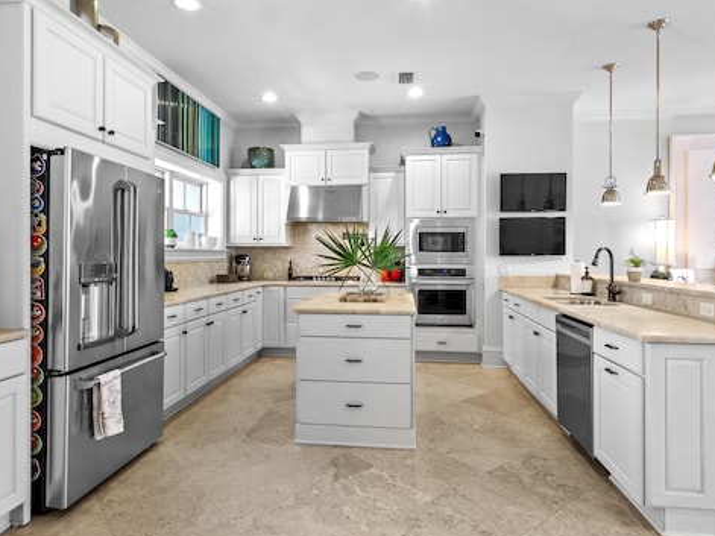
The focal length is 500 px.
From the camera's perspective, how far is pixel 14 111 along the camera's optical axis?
2.14 metres

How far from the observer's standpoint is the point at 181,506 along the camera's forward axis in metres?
2.43

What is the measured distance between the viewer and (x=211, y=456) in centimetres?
303

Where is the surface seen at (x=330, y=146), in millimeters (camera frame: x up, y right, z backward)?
(1423, -323, -5731)

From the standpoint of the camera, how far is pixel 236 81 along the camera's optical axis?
4.72m

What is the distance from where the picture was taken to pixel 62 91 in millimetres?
2353

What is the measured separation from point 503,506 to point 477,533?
0.31 meters

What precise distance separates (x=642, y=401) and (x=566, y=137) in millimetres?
3701

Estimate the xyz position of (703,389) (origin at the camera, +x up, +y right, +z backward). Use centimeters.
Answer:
(-52, 150, -220)

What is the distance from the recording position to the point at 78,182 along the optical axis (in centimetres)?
231

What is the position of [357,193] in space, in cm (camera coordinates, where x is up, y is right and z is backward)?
(87, 0, -573)

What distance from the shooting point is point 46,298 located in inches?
88.0

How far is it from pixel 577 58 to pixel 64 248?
415cm

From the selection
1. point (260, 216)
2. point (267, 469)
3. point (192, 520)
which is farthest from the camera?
point (260, 216)

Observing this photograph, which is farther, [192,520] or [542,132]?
[542,132]

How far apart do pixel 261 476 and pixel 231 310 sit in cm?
220

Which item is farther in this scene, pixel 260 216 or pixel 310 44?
pixel 260 216

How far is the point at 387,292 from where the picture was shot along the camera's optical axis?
3.91 meters

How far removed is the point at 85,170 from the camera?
7.72ft

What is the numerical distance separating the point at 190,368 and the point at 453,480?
217 cm

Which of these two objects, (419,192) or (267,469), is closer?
(267,469)

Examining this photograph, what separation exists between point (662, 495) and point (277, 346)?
4.20 meters

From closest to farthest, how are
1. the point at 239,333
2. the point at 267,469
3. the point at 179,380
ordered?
1. the point at 267,469
2. the point at 179,380
3. the point at 239,333
